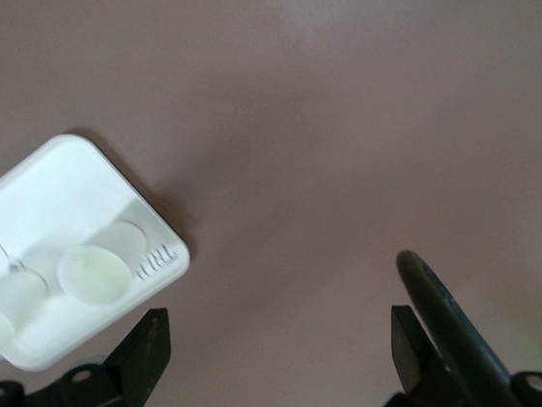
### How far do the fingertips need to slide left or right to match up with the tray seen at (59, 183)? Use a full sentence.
The left/right gap between the gripper fingers and the tray seen at (59, 183) measures 278 mm to the left.

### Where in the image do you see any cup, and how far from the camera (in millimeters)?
(93, 275), 413 mm

